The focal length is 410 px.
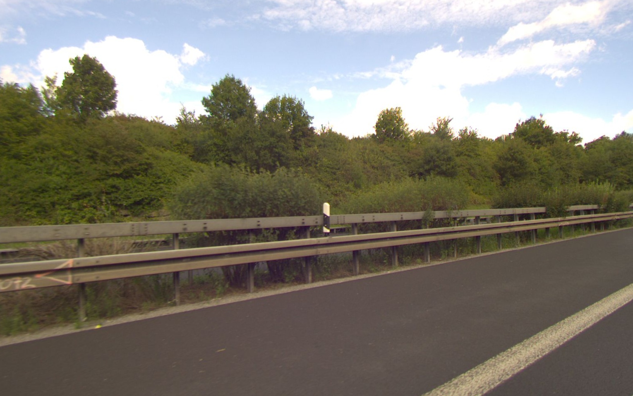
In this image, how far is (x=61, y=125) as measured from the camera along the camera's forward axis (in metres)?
28.4

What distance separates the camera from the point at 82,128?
32.8 meters

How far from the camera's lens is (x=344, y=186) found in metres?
40.7

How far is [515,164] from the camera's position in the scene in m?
56.9

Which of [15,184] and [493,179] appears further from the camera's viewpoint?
[493,179]

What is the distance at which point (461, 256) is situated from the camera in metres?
11.1

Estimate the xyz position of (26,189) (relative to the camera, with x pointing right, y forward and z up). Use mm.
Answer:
(-18350, 25924, 534)

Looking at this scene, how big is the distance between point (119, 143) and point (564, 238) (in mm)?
28110

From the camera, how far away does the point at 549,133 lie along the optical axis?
258 ft

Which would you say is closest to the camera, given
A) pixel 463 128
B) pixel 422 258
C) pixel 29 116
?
pixel 422 258

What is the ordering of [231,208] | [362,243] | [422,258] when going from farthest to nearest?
[422,258] → [362,243] → [231,208]

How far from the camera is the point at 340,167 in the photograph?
43.2 metres

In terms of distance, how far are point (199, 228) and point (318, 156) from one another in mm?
36406

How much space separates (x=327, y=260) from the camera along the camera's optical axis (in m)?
10.5

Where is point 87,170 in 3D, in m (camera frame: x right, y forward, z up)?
(-16.12, 28.90, 1.85)

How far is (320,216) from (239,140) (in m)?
27.3

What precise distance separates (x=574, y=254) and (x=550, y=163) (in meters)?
65.1

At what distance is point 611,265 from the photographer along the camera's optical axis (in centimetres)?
878

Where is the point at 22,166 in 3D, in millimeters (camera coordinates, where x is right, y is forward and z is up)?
(-19386, 26949, 1971)

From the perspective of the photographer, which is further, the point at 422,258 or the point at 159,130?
the point at 159,130

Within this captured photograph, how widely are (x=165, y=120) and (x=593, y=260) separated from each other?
154 ft

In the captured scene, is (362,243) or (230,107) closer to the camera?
(362,243)

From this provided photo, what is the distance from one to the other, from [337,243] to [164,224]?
339 cm
